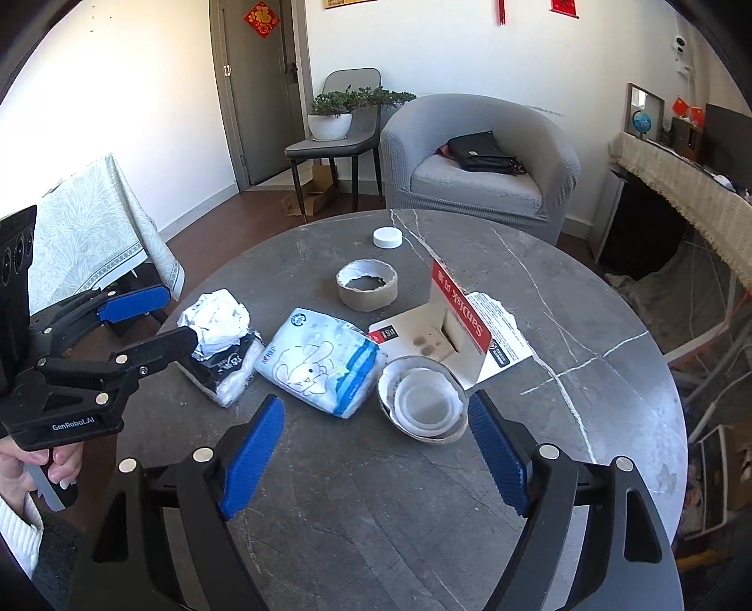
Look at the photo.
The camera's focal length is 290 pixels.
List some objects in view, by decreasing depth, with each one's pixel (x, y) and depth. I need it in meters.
- gray chair: [362, 137]; 1.209 m
- potted green plant: [330, 116]; 1.095 m
- black bag: [479, 152]; 0.988 m
- gray chair: [536, 203]; 0.825 m
- white bottle cap: [385, 238]; 0.293 m
- cardboard tape roll: [364, 285]; 0.252 m
- blue tissue pack: [324, 361]; 0.172 m
- black bag: [208, 375]; 0.166 m
- crumpled white tissue: [219, 322]; 0.164 m
- SanDisk cardboard packaging: [473, 335]; 0.164 m

